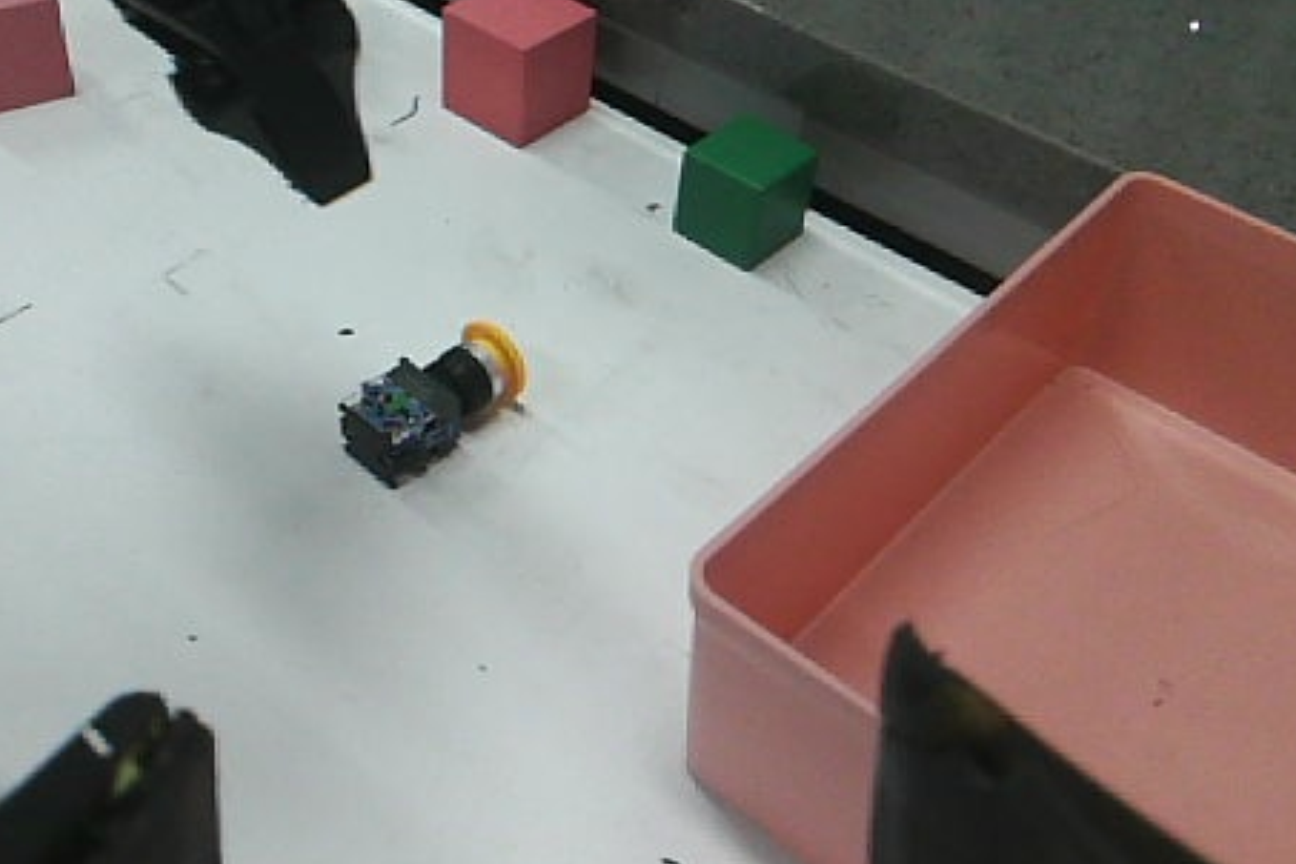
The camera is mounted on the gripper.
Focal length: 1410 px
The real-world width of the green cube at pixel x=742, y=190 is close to 6.7 cm.
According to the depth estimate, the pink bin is 58.9 cm from the camera.
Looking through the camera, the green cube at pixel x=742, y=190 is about 67.0 cm away.
